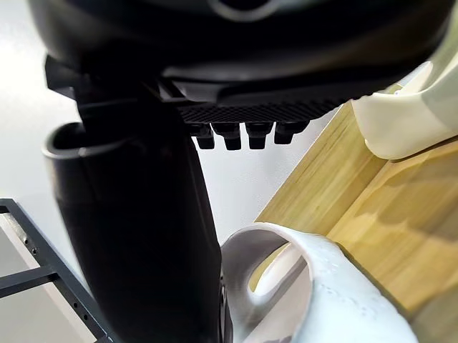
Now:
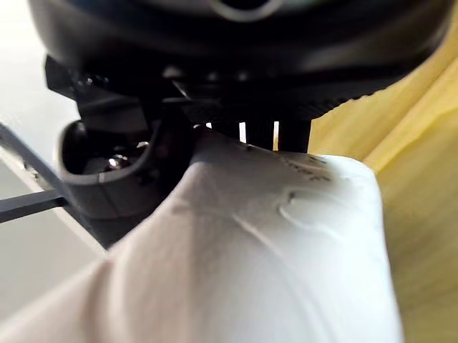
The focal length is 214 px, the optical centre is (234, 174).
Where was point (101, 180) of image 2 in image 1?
moved
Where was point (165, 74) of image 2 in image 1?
on the gripper
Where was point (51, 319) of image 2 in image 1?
out of view
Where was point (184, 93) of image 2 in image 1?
on the gripper
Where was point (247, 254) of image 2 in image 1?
out of view
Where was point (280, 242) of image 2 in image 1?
out of view
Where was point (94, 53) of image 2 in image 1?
on the gripper
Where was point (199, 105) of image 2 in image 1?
on the gripper
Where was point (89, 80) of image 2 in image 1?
on the gripper
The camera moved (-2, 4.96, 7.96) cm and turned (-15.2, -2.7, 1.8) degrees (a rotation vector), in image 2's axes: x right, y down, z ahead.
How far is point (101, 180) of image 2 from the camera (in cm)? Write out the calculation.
Same point in image 1: it moved, so can't triangulate
Estimated depth: about 4.9 cm
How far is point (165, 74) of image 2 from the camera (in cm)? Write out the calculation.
Same point in image 1: it moves with the camera, so can't triangulate
Estimated depth: about 4.8 cm
